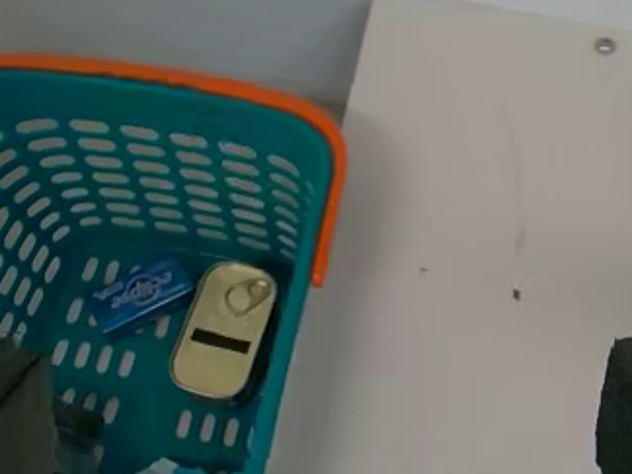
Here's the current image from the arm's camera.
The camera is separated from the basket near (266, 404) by 0.37m.
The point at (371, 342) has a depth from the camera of 0.45m.
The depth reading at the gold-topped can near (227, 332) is 0.55m.
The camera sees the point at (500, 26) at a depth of 0.55m.
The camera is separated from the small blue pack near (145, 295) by 0.59m.
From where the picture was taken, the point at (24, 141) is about 0.53m away.
